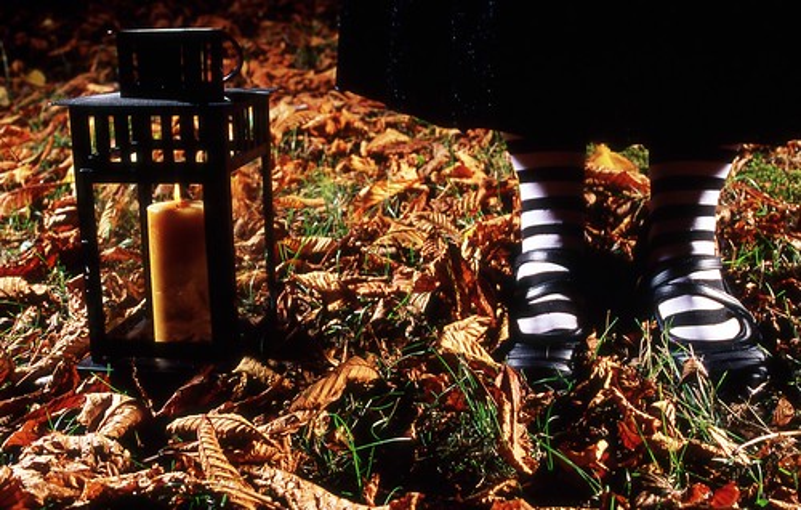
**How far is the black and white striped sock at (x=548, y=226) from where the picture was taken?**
Roughly 1.471m from the viewpoint.

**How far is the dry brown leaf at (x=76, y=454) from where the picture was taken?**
Roughly 1.199m from the viewpoint.

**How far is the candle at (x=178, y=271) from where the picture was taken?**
Roughly 1.278m from the viewpoint.

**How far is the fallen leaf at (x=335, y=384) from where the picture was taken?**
Roughly 1.277m from the viewpoint.

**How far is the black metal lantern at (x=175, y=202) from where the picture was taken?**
Roughly 1.263m from the viewpoint.

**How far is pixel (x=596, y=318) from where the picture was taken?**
Roughly 1.463m from the viewpoint.

